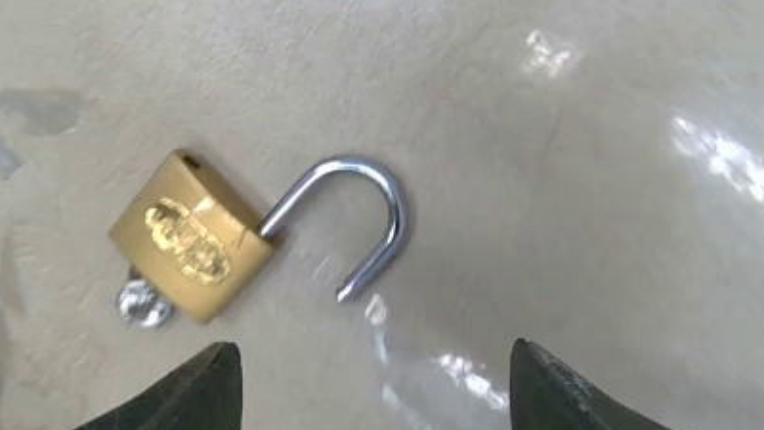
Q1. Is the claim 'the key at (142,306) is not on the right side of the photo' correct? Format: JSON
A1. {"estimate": "yes"}

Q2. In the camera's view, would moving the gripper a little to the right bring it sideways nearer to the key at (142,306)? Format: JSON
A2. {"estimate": "no"}

